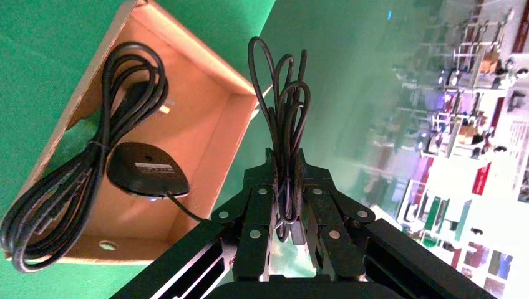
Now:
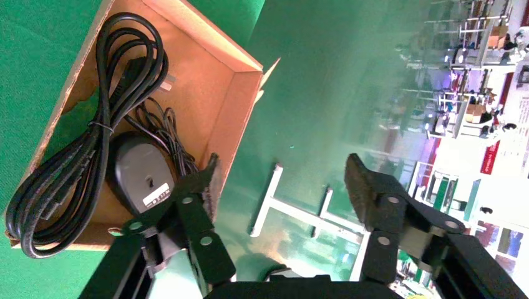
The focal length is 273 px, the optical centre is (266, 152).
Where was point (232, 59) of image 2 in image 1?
[229, 82]
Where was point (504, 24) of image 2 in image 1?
[496, 50]
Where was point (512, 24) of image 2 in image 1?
[503, 51]
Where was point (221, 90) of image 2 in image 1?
[216, 110]
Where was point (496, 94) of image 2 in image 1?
[488, 117]
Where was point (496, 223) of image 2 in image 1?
[486, 245]
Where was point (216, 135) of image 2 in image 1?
[209, 153]
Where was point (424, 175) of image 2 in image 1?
[416, 193]
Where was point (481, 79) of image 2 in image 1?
[474, 102]
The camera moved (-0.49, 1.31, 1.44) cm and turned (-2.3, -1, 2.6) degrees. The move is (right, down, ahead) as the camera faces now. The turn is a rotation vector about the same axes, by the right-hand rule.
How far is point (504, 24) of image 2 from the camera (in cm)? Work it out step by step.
In image 1: (496, 50)
Lens distortion: small
Corrected for the turn = (496, 50) rotated by (2.3, 1, -2.6) degrees = (503, 25)
Disparity in x = 503 − 504 = -1 px, too small to triangulate
Estimated depth ≈ 416.2 cm
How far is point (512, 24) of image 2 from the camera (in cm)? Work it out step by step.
In image 1: (503, 51)
Lens distortion: small
Corrected for the turn = (503, 51) rotated by (2.3, 1, -2.6) degrees = (510, 25)
Disparity in x = 510 − 512 = -2 px, too small to triangulate
Estimated depth ≈ 424.5 cm
